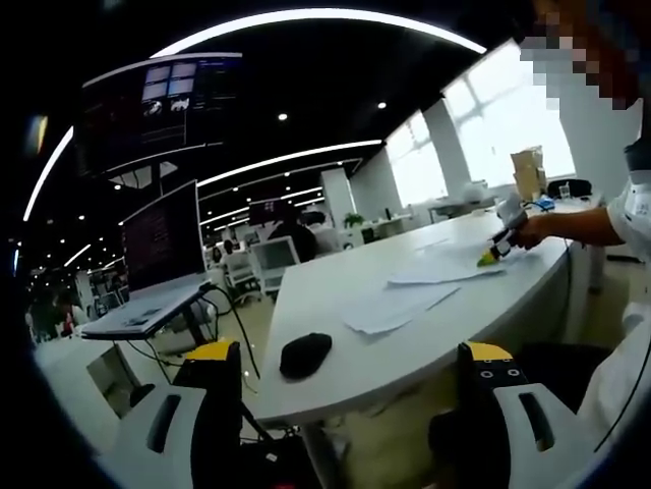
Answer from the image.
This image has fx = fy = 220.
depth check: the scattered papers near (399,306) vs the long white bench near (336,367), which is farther scattered papers
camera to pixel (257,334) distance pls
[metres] 2.14
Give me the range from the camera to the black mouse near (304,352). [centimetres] 28
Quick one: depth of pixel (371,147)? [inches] 206
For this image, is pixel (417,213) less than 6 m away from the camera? yep
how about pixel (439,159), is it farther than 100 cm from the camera yep
